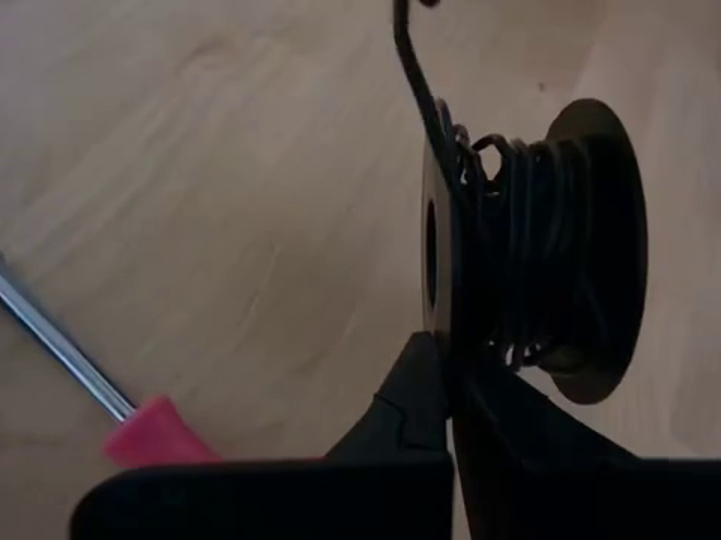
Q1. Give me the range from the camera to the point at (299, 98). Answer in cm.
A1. About 17.4 cm

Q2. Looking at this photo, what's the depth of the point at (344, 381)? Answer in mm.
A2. About 147 mm

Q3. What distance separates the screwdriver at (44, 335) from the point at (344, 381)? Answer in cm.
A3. About 7.7 cm

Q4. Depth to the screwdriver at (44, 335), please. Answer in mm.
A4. About 124 mm

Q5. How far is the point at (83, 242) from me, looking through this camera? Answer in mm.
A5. About 138 mm

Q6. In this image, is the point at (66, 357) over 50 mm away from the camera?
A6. Yes

